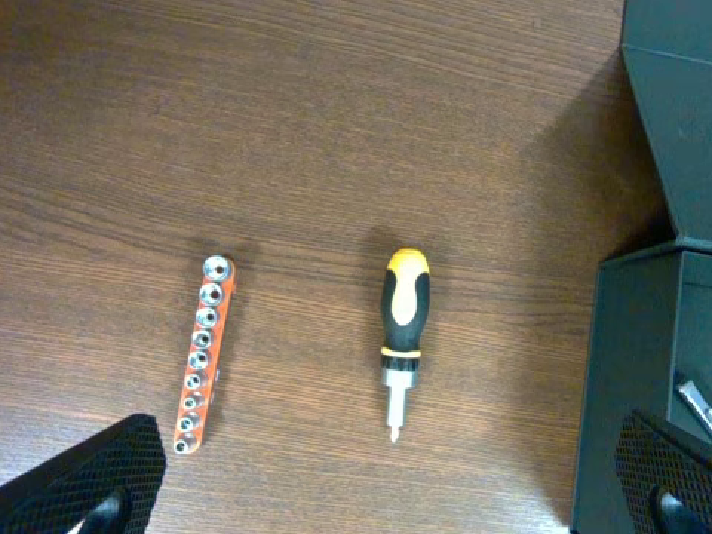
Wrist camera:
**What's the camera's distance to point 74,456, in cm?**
7.7cm.

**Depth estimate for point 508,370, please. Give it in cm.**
31.4cm.

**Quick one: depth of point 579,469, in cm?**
30.3cm.

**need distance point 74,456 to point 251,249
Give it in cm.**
25.0cm.

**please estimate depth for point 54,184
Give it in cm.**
32.7cm.

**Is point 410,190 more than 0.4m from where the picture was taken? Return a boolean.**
False

